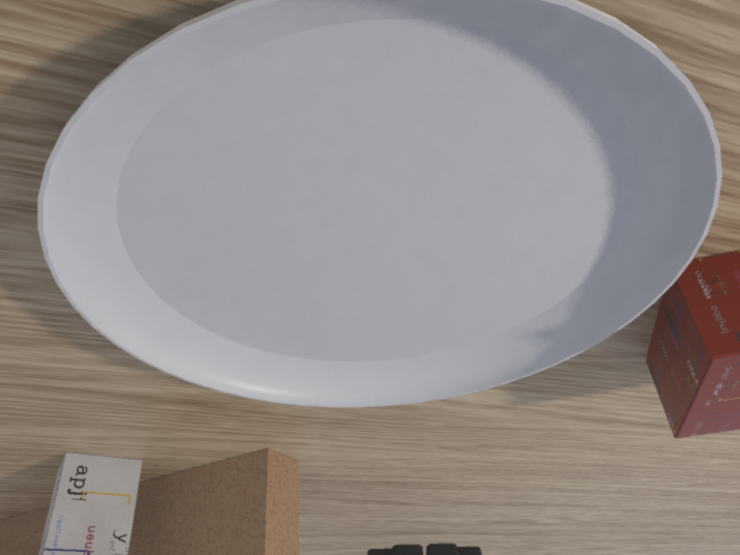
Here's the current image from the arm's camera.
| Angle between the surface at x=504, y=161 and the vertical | 90° |
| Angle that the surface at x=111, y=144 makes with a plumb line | 63° |
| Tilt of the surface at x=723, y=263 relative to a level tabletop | 90° |
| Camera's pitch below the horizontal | 35° |
